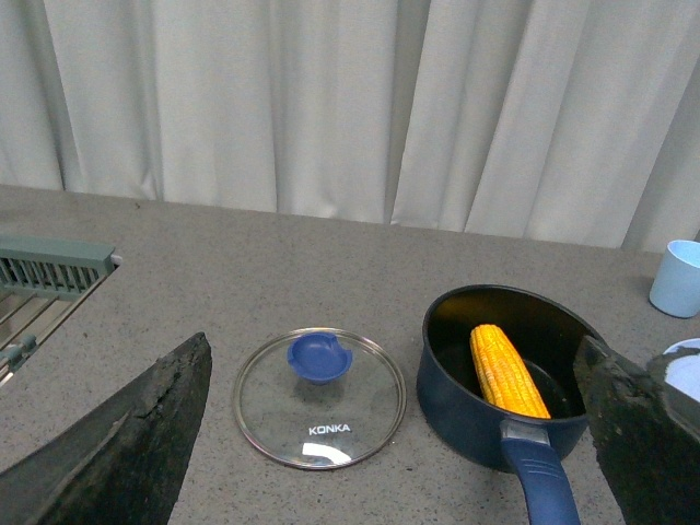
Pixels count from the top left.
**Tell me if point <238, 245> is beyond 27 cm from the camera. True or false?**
true

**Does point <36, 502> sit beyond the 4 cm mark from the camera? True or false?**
true

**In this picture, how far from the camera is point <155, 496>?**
approx. 7.7 cm

